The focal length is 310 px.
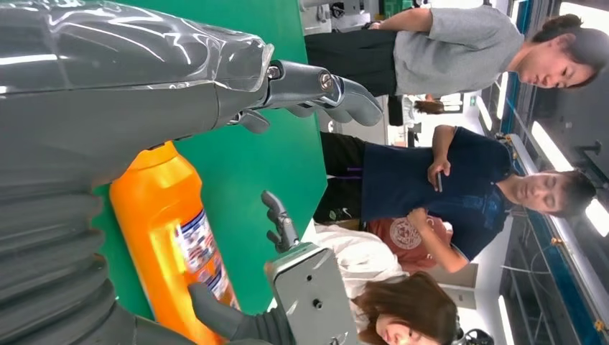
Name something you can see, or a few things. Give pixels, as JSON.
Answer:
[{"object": "bottle", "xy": [172, 244]}]

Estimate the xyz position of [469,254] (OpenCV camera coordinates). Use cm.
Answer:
(72.0, 36.5, 134.7)

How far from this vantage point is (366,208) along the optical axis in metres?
1.41

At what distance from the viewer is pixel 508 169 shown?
50.82 inches

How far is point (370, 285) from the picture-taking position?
3.322ft

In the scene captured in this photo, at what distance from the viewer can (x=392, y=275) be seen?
1030 mm

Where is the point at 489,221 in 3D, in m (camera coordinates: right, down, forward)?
(0.778, 0.216, 1.296)

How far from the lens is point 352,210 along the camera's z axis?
143.5cm

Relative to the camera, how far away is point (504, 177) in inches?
50.67

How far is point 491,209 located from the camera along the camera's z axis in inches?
50.89

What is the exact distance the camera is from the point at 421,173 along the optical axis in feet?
4.44
